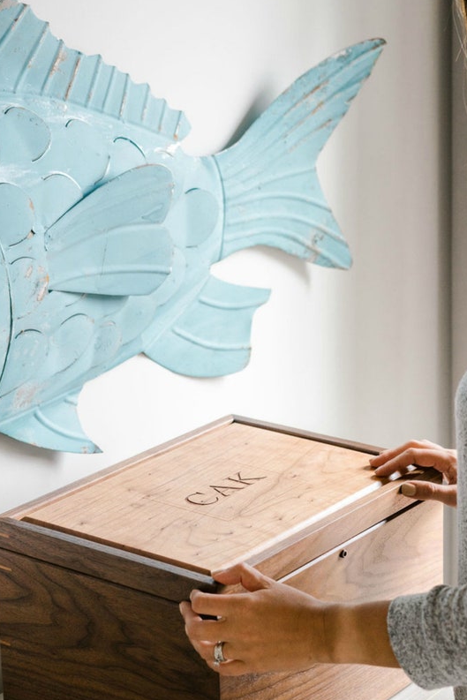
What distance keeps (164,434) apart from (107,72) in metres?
0.47

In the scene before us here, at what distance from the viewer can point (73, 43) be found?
1.22 m

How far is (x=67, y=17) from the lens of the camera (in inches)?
47.6

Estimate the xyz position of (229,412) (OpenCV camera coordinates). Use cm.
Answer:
(-1, 9, 151)

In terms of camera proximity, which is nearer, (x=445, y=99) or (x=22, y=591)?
(x=22, y=591)

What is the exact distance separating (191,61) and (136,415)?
18.0 inches

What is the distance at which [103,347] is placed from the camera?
1.27 m

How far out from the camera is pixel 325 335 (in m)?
1.64

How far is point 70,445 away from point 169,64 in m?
0.49

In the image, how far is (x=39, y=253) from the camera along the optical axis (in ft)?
3.82

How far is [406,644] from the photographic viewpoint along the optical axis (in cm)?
73

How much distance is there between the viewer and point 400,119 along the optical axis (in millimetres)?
1729

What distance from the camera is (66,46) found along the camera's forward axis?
3.94 ft

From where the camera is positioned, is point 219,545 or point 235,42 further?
point 235,42

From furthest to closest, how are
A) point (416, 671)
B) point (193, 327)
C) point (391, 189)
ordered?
1. point (391, 189)
2. point (193, 327)
3. point (416, 671)

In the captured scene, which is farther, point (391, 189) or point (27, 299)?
point (391, 189)

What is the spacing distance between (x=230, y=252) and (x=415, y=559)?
489mm

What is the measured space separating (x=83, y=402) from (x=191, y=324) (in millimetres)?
191

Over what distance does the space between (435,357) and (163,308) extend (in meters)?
0.72

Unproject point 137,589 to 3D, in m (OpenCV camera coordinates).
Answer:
(-0.09, 0.22, 0.96)

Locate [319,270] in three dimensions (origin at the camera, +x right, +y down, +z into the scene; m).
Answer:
(0.13, -0.12, 1.61)

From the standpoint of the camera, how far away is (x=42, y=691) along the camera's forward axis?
3.54 ft

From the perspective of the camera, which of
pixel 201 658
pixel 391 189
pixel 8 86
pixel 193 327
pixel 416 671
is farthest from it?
pixel 391 189
